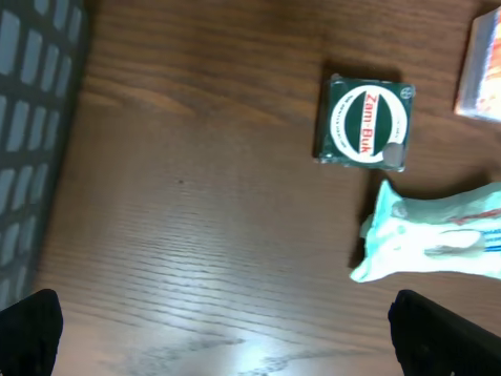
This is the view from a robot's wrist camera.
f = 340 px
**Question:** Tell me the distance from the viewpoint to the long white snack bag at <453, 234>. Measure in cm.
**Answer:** 23.9

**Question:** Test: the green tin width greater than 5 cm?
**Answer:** yes

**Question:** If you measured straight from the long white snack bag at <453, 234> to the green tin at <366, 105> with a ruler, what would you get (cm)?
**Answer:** 11.0

